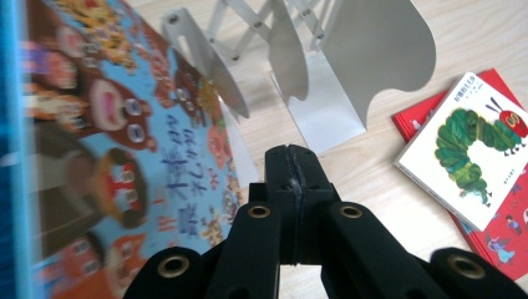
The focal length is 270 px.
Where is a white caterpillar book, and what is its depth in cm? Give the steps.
Position in the image: (462, 158)
Edge pixels: (432, 116), (514, 182)
Size in pixels = sqrt((514 - 432)**2 + (182 - 116)**2) = 105 px
Physical size ~ 12.8 cm
Depth = focal length * physical size / size in pixels = 270 * 12.8 / 105 = 32.9 cm
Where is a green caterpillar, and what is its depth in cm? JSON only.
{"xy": [466, 127], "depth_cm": 35.7}
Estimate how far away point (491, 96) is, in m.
0.371
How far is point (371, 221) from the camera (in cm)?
6.9
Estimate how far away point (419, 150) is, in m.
0.347
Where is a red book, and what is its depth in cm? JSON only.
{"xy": [499, 243], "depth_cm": 33.6}
